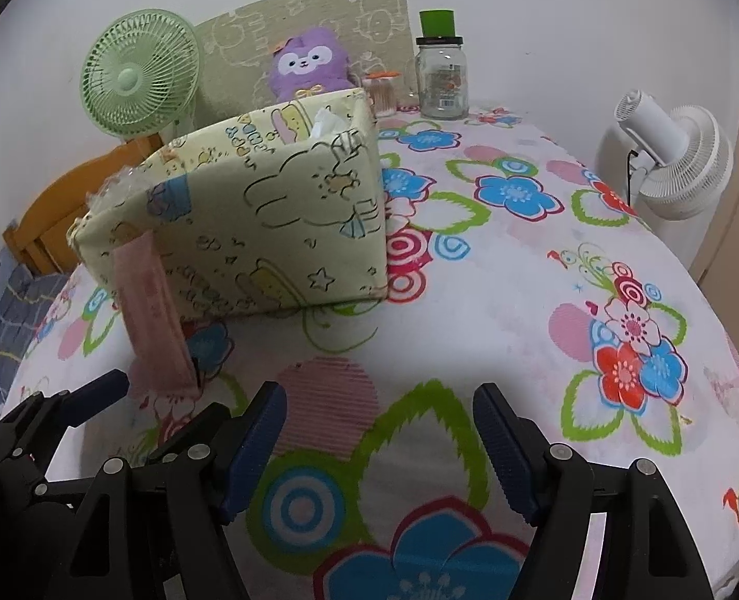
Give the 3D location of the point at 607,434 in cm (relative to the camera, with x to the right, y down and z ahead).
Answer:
(10.7, 6.1, 10.5)

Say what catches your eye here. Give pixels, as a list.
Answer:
- white fan (677,158)
- green lid (438,24)

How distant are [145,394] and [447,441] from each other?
0.18 meters

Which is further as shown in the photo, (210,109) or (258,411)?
(210,109)

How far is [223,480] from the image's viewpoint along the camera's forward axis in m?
0.06

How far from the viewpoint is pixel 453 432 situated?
0.407 feet

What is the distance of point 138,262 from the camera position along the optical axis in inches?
5.40

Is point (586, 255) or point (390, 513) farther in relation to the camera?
point (586, 255)

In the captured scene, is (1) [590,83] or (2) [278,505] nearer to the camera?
(2) [278,505]

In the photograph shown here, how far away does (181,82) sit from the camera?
31.8 cm

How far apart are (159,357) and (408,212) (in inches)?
8.02

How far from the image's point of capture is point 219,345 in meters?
0.18

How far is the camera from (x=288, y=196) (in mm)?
130

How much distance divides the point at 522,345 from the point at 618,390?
0.06 m

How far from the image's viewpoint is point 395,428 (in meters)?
0.13

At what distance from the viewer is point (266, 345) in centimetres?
17.3

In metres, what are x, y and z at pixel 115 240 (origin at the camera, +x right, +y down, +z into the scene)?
(-0.144, -0.034, 0.135)

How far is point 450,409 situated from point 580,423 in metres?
0.06
